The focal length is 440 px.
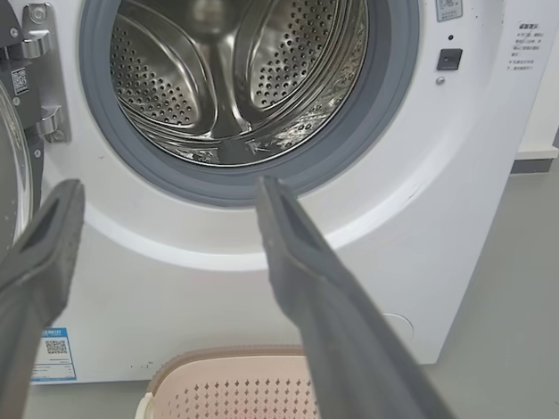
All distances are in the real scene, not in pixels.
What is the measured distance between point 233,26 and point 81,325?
1.848ft

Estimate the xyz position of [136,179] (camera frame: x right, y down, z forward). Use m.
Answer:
(-0.160, -0.032, 0.475)

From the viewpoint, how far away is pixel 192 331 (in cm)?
59.3

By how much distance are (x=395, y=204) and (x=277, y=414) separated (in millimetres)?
311

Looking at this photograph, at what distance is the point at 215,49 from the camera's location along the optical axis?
0.784 meters

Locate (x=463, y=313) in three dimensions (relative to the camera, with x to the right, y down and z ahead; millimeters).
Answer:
(311, 179, 869)

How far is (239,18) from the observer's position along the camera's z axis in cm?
76.6

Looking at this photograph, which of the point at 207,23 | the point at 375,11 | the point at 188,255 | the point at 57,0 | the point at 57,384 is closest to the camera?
the point at 57,0

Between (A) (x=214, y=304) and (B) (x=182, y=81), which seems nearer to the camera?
(A) (x=214, y=304)

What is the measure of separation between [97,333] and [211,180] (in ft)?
0.863

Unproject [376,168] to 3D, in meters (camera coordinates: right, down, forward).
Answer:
(0.108, -0.047, 0.537)

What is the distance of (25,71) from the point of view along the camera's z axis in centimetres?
33.5

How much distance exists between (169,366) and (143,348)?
95 millimetres

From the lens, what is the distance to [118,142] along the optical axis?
44.5 centimetres

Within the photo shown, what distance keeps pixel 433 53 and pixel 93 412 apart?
2.071 feet

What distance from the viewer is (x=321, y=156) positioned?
522mm

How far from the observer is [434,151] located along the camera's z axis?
0.536 metres

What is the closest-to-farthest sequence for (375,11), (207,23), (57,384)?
(375,11), (57,384), (207,23)

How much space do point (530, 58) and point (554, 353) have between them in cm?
54.2

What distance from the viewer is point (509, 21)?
1.488 feet

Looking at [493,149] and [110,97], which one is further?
[493,149]

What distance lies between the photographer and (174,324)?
581mm

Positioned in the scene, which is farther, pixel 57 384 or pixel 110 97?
pixel 57 384
